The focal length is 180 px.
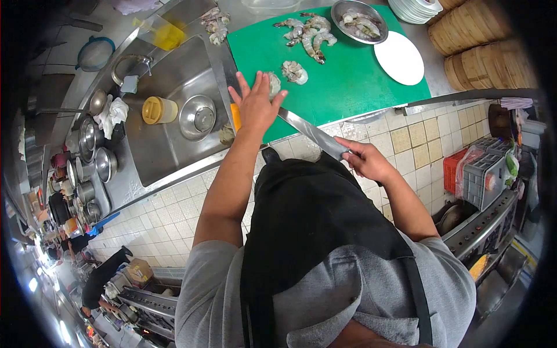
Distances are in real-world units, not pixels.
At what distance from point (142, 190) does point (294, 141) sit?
1.046 m

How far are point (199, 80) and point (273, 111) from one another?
0.656 m

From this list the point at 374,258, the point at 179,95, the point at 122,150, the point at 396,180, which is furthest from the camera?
the point at 179,95

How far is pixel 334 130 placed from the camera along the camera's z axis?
126.8cm

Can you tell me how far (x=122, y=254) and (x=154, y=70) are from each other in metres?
3.176

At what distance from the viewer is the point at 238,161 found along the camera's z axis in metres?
0.354

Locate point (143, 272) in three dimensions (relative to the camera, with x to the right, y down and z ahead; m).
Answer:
(-1.897, 1.371, 1.682)

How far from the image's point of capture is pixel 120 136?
0.557m

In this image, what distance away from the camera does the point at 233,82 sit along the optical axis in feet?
1.560

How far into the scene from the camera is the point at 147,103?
659mm

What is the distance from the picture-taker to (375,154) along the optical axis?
36.6 centimetres

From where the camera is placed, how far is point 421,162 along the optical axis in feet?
4.033

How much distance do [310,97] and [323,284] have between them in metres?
0.436

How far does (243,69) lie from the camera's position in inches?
17.44

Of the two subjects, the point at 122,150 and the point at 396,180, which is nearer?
the point at 396,180

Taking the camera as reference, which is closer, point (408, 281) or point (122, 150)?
point (408, 281)

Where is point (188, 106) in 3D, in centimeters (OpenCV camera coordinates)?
(-45.7, -34.4, 77.7)

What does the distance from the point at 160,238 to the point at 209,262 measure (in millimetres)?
2105

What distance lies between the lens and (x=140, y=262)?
168.2cm

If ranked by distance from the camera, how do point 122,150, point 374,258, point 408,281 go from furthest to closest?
point 122,150
point 374,258
point 408,281

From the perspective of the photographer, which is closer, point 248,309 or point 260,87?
point 248,309

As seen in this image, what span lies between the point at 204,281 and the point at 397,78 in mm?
653

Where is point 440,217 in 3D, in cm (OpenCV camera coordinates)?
(161.0, 42.6, 119.0)
